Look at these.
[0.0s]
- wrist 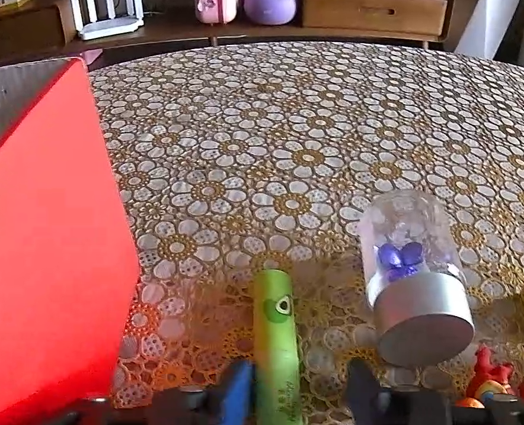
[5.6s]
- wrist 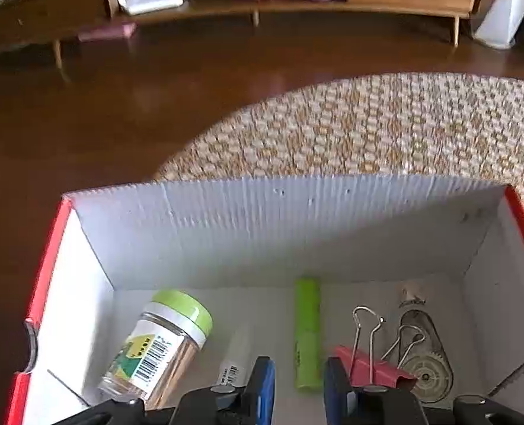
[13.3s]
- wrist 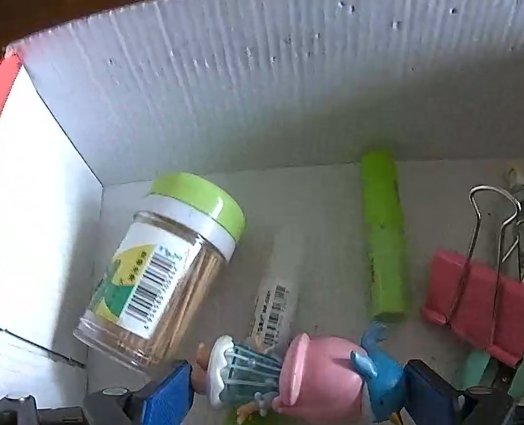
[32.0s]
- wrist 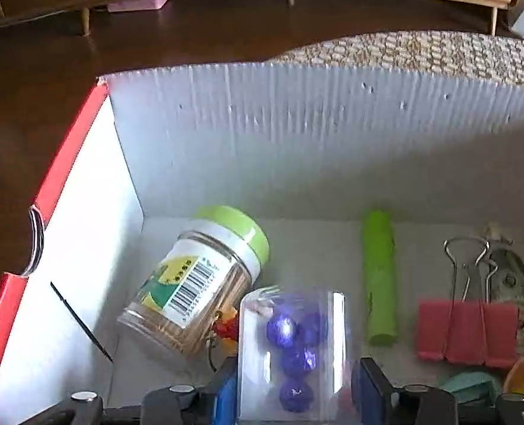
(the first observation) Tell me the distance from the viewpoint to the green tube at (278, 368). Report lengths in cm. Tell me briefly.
Roughly 15.3cm from the viewpoint.
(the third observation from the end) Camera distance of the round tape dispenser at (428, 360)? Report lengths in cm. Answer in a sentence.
It's roughly 27.0cm from the lens.
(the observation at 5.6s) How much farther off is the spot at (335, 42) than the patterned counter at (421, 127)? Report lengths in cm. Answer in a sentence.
My estimate is 114.0cm.
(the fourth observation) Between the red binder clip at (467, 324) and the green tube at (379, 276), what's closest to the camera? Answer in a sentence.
That's the red binder clip.
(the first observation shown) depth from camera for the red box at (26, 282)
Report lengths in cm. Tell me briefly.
Close to 10.8cm.
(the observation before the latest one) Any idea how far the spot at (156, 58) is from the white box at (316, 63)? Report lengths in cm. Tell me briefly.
Straight line: 6.4cm.
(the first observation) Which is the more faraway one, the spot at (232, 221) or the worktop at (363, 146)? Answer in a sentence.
The worktop at (363, 146) is the farther one.
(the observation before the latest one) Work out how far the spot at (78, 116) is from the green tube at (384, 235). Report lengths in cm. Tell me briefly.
15.1cm
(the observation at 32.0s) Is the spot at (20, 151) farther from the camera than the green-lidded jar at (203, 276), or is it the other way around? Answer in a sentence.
The spot at (20, 151) is more distant.
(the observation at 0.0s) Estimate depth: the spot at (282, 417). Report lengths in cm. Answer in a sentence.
The camera is 13.8cm from the spot at (282, 417).
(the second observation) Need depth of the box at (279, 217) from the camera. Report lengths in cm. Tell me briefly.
27.7cm or so.
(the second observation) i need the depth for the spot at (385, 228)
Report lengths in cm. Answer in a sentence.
It's roughly 28.3cm from the lens.
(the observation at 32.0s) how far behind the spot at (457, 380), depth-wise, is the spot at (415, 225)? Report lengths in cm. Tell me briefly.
Something like 8.3cm.
